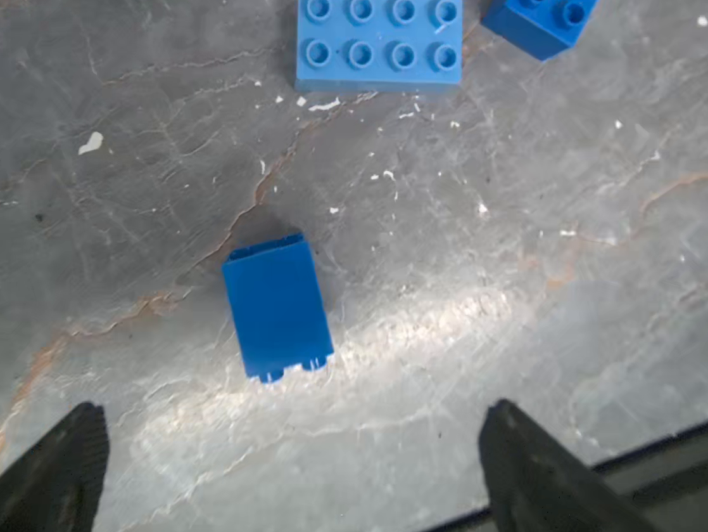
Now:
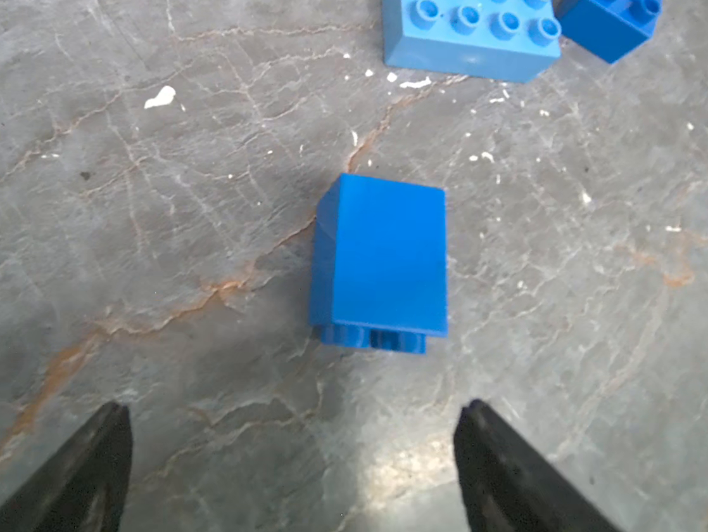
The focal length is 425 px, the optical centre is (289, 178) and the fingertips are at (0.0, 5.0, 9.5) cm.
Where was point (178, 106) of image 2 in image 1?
[106, 150]
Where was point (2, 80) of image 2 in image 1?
out of view
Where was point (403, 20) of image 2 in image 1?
[297, 62]
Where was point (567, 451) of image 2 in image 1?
[422, 415]
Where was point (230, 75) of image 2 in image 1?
[149, 115]
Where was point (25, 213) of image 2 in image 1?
out of view
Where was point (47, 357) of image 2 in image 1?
[32, 352]
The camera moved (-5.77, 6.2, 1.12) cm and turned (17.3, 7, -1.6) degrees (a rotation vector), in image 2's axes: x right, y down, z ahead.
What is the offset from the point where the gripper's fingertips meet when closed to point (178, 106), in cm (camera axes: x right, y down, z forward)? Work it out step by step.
Same point in image 1: (106, 150)
Lens distortion: small
With the camera's turn undone = (106, 150) rotated by (-17.3, -7, 1.6) degrees = (34, 276)
Parallax in y = 276 − 106 = 170 px
Pixels from centre = 276 − 178 = 98 px
Depth = (focal length × move down − pixels from centre × move ahead) ÷ parallax = (425 × 6.2 − 98 × 1.12) ÷ 170 = (2635 − 109.76) ÷ 170 = 2525.24 ÷ 170 = 14.9 cm
Right of the camera = (x − centre x) × depth ÷ focal length = (178 − 289) × 14.9 ÷ 425 = -3.9 cm
Down from the camera = (y − centre y) × depth ÷ focal length = (106 − 178) × 14.9 ÷ 425 = -2.5 cm
From the fingertips = (right, down, depth) − fingertips = (-3.9, -2.5, 14.9) − (0.0, 5.0, 9.5) = (-3.9, -7.5, 5.4) cm
If I closed now, would that point be between the fingertips? no
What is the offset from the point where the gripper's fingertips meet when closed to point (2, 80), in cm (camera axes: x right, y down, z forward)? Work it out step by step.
Same point in image 1: out of view, so can't triangulate
Estimated depth ≈ 14.3 cm
Right of the camera ≈ -9.7 cm
Down from the camera ≈ -3.1 cm
From the fingertips = (right, down, depth) − fingertips = (-9.7, -3.1, 14.3) − (0.0, 5.0, 9.5) = (-9.7, -8.1, 4.8) cm
If I closed now, would that point be between the fingertips? no
